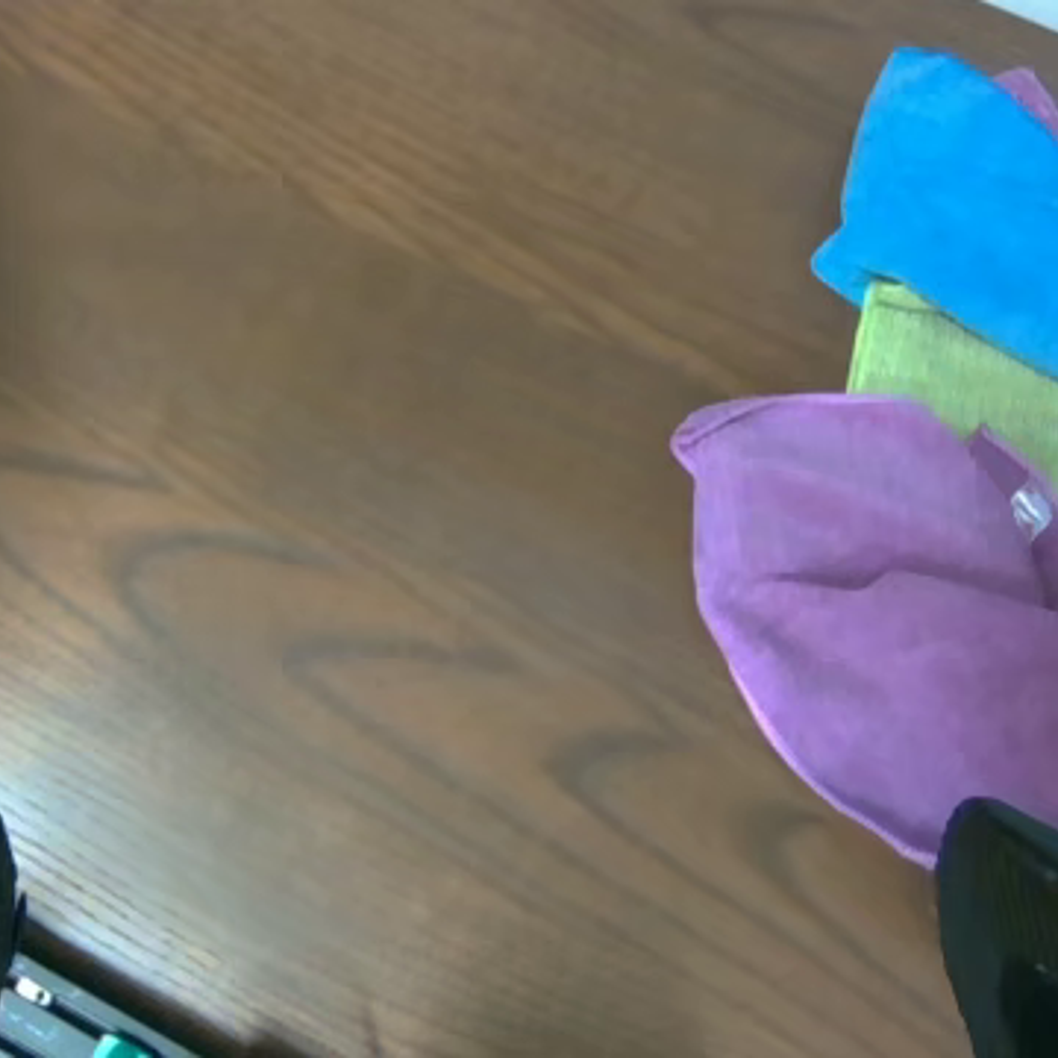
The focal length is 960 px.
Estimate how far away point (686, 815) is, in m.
0.442
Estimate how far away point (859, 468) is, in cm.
46.3
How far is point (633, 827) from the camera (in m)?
0.439
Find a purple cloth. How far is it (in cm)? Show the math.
Position in the image: (956, 671)
Edges: (769, 734), (1054, 494)
Span in pixels = √((1054 − 769)² + (734 − 494)²) = 373 px
True span ≈ 17.6 cm
Distance from the camera = focal length × true span ÷ span in pixels = 960 × 17.6 ÷ 373 = 45.3 cm
